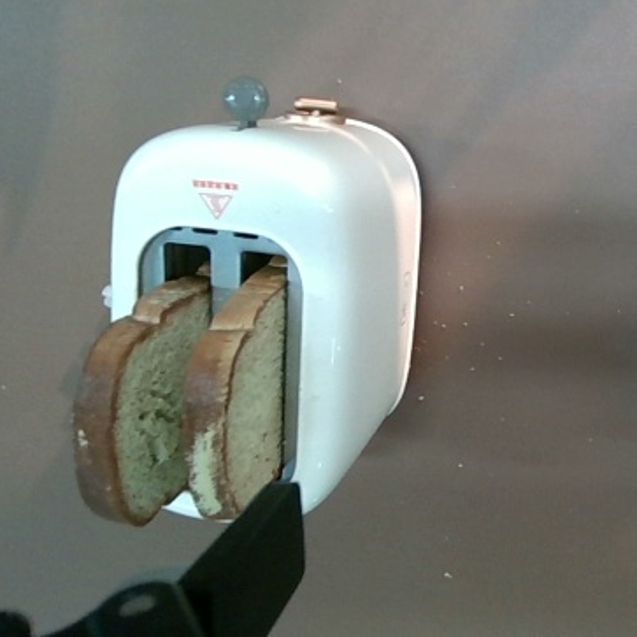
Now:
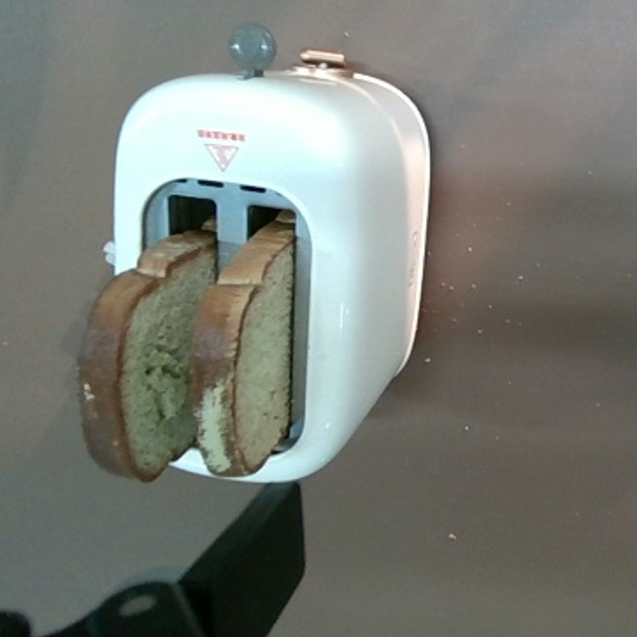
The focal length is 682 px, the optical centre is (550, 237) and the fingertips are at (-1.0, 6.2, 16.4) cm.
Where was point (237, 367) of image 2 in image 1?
[228, 411]
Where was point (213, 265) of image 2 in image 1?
[207, 310]
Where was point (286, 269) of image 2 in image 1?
[278, 313]
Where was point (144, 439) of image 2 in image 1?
[137, 483]
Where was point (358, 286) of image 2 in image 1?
[349, 328]
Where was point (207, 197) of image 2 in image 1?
[202, 244]
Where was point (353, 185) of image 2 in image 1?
[343, 230]
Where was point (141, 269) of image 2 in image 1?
[136, 316]
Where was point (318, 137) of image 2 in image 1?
[308, 185]
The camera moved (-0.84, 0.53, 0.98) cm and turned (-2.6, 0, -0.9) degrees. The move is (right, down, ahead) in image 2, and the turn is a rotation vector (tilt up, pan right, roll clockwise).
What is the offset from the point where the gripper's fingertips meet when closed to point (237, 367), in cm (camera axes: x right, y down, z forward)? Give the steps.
In image 1: (228, 411)
Lens distortion: small
With the camera's turn undone = (228, 411) rotated by (2.6, 0, 0.9) degrees = (229, 373)
Shift in x = 229 - 237 = -8 px, too small to triangulate
Estimated depth ~ 28.9 cm
Right of the camera = (x - centre x) * depth / focal length = (237 - 550) * 28.9 / 682 = -13.3 cm
Down from the camera = (y - centre y) * depth / focal length = (367 - 237) * 28.9 / 682 = 5.5 cm
From the fingertips = (right, down, depth) - fingertips = (-13.3, 5.5, 28.9) - (-1.0, 6.2, 16.4) = (-12.3, -0.7, 12.5) cm
Between the fingers? no
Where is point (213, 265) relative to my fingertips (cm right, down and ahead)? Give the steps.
In image 1: (207, 310)
Lens distortion: small
With the camera's turn undone = (207, 310) rotated by (2.6, 0, 0.9) degrees = (207, 273)
Shift in y = 273 - 265 = 8 px, too small to triangulate
Estimated depth ~ 35.3 cm
Right of the camera ~ -17.6 cm
Down from the camera ~ 1.5 cm
From the fingertips = (right, down, depth) - fingertips = (-17.6, 1.5, 35.3) - (-1.0, 6.2, 16.4) = (-16.6, -4.7, 18.9) cm
Between the fingers? no
